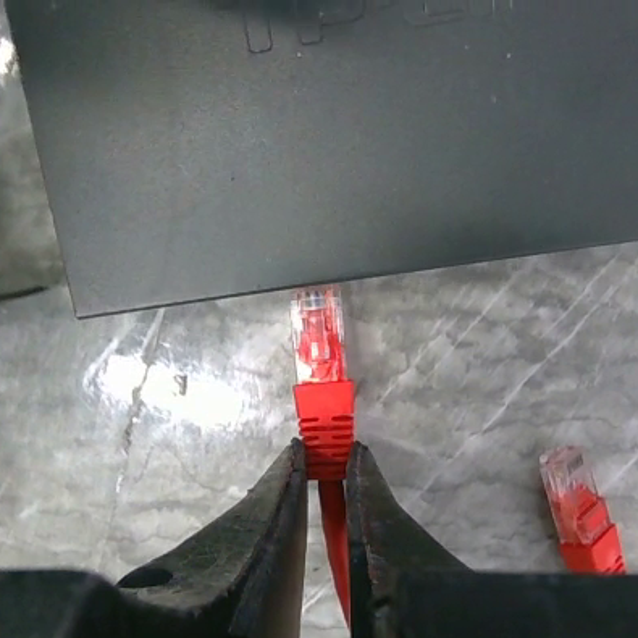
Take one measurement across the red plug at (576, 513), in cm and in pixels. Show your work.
True size ≈ 1.3 cm
Endpoints: (554, 519), (605, 506)
Apparent size = √((605 − 554)² + (519 − 506)²) = 53 px
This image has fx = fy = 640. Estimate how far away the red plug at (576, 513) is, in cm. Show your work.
Distance from the camera = focal length × true size ÷ apparent size = 640 × 1.3 ÷ 53 = 15.7 cm
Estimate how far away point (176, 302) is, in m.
0.129
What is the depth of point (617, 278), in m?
0.149
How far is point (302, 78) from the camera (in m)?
0.118
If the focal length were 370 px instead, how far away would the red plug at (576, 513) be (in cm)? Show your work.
Distance from the camera = focal length × true size ÷ apparent size = 370 × 1.3 ÷ 53 = 9.1 cm
